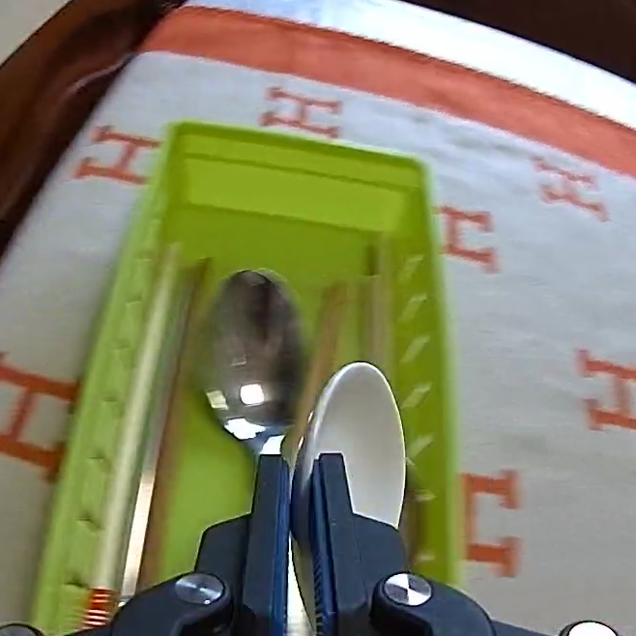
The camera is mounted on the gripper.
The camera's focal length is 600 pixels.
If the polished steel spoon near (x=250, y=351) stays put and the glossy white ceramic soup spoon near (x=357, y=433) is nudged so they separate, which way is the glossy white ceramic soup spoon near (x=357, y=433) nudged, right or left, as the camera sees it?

right

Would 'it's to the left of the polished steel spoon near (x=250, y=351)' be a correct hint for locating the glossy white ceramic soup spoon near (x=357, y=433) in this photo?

no

